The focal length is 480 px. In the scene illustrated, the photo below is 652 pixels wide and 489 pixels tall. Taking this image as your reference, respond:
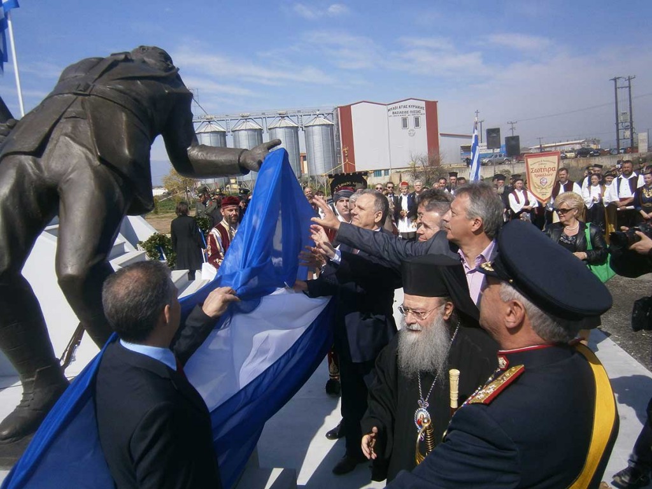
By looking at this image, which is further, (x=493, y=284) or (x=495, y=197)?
(x=495, y=197)

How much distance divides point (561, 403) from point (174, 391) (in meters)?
0.99

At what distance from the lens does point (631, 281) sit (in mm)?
7160

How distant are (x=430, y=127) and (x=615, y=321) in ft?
164

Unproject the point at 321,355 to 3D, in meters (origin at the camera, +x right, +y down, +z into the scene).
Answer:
(-0.03, 0.67, 2.90)

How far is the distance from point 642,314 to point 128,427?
9.16 feet

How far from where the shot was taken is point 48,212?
2.25m

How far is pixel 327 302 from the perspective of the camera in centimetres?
293

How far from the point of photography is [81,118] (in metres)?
2.25

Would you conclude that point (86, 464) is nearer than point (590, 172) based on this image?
Yes

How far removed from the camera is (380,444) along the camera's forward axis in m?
2.00

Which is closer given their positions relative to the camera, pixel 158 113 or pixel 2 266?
pixel 2 266

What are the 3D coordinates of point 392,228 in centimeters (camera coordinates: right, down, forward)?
(80, -19, 578)

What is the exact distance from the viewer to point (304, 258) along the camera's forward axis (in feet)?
9.75

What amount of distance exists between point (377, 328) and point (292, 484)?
97 centimetres

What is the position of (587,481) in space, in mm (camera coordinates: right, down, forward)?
(619, 562, 1138)

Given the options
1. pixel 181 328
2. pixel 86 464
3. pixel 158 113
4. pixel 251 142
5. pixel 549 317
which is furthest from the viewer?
pixel 251 142

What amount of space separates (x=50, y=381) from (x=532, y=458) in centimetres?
224

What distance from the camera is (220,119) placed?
4562 centimetres

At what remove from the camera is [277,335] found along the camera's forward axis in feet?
7.72

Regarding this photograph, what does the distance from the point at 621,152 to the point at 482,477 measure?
59747mm

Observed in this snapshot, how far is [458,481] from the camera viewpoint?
1103mm

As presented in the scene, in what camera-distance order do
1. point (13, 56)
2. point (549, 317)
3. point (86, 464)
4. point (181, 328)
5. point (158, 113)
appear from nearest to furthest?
1. point (549, 317)
2. point (86, 464)
3. point (181, 328)
4. point (158, 113)
5. point (13, 56)
